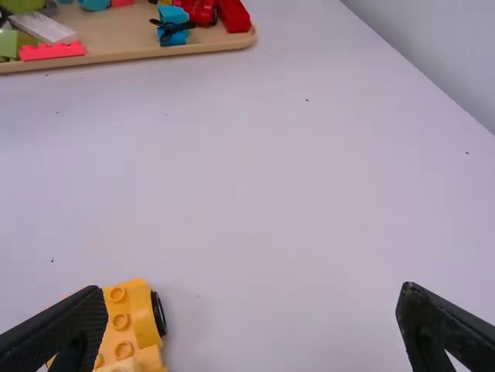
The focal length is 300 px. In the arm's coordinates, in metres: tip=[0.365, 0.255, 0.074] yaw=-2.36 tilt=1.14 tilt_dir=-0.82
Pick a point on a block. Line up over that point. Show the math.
Block: pixel (45, 50)
Where the gripper would land: (238, 366)
Offset right in the image ≈ -0.223 m
Offset up in the image ≈ 0.302 m
Image right, in the arm's axes = (cos(yaw), sin(yaw)) = (cos(-2.36), sin(-2.36)) = (-0.710, -0.704)
Image up, in the arm's axes = (-sin(yaw), cos(yaw)) = (0.704, -0.710)
Move = offset right × image right + offset up × image up = -0.223 × (-0.710, -0.704) + 0.302 × (0.704, -0.710) = (0.371, -0.057) m
New position = tip + move = (0.365, 0.255) + (0.371, -0.057) = (0.736, 0.198) m
Distance to move = √(0.371² + (-0.057)²) = 0.375 m
Lined up before moving (within 0.02 m)? 0.375 ≥ 0.02, so no
